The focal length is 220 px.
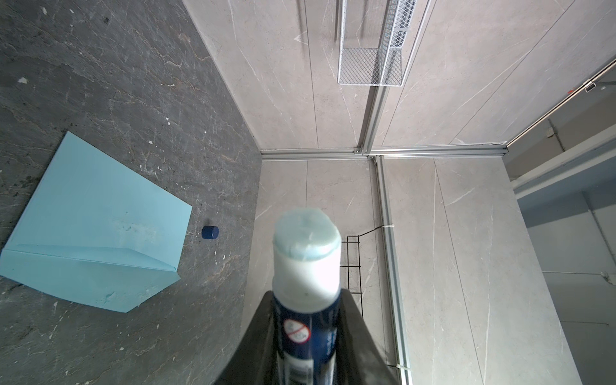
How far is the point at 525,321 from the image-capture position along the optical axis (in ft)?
2.047

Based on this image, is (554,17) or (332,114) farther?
(332,114)

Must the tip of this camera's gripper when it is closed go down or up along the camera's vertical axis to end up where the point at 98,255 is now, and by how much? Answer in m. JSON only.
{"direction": "down", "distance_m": 0.028}

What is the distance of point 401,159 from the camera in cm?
87.0

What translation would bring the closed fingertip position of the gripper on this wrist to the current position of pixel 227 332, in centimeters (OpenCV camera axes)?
(-20.8, 31.5, 46.4)

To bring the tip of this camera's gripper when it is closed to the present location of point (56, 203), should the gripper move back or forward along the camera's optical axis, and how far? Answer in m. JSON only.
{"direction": "forward", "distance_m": 0.115}

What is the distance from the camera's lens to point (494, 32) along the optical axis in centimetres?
46.2

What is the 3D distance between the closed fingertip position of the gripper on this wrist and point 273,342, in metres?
0.020

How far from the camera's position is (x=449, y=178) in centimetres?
81.7

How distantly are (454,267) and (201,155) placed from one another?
2.637 ft

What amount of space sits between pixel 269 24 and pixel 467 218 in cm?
82.9

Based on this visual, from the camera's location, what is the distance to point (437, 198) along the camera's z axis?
793 mm

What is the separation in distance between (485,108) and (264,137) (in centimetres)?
73.2

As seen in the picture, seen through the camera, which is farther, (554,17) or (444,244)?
(444,244)

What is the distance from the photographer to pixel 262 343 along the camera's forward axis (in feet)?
0.229

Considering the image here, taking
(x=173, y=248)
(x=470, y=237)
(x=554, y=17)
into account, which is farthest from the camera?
(x=470, y=237)

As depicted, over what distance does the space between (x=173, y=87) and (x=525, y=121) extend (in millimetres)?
1007

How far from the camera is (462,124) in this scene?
72.5 cm

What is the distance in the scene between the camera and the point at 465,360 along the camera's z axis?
23.84 inches

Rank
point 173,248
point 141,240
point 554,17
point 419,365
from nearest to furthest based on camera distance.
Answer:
1. point 141,240
2. point 173,248
3. point 554,17
4. point 419,365

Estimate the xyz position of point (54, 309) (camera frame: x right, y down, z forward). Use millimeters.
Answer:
(-247, 117, 210)

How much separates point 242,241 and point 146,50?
1.608ft

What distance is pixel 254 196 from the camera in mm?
764

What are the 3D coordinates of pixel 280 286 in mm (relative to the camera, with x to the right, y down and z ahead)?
(-9, 32, 70)

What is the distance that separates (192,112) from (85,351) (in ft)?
1.168

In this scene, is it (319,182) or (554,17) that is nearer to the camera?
(554,17)

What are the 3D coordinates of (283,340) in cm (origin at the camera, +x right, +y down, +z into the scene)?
(-0.8, 5.1, 7.3)
